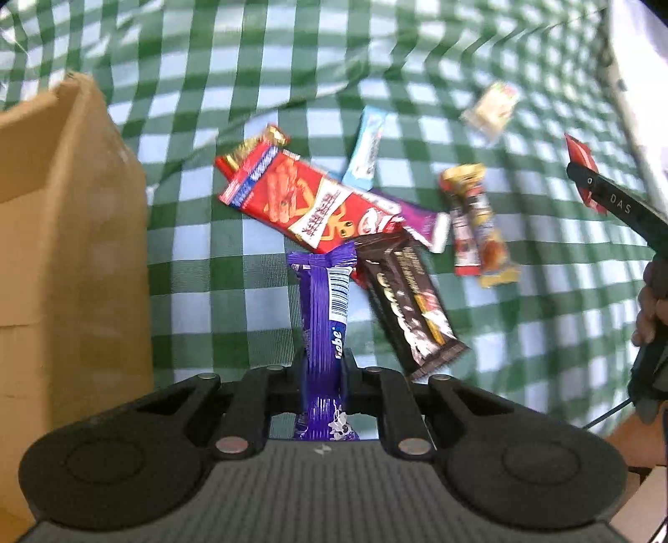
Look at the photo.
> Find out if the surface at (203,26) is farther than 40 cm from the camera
No.
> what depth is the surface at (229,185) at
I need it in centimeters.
24.1 cm.
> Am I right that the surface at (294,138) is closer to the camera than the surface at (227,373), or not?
No.
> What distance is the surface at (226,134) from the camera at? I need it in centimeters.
26.3 cm.
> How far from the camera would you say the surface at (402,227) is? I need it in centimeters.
24.2 cm.
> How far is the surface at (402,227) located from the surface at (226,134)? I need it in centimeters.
18.4 cm.
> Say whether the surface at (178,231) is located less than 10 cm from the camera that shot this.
No.
